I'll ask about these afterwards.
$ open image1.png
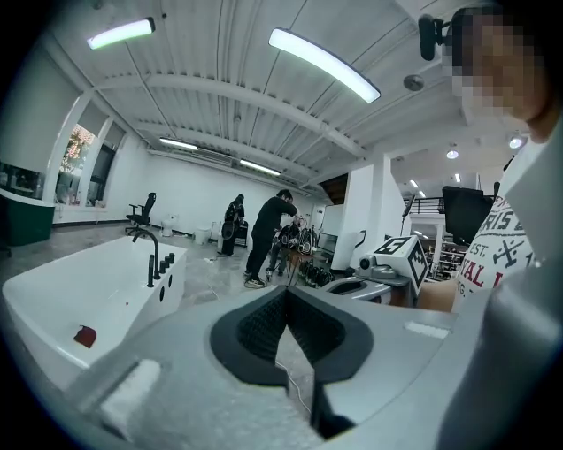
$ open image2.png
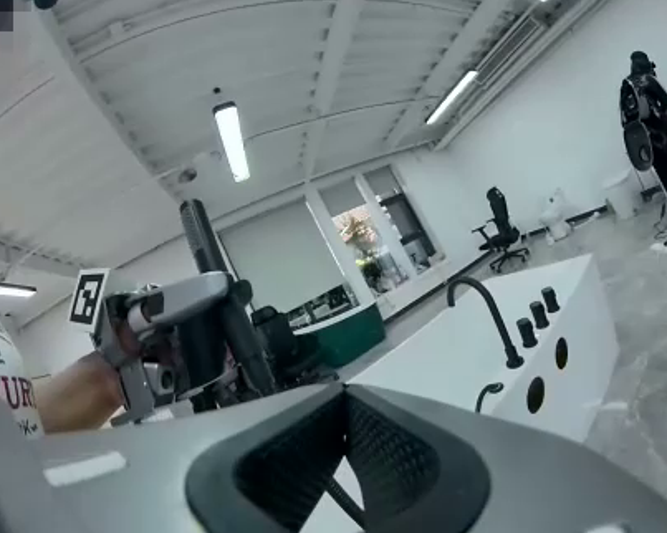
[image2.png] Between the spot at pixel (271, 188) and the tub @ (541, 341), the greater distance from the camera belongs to the spot at pixel (271, 188).
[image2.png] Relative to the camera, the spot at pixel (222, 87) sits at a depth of 1.76 m.
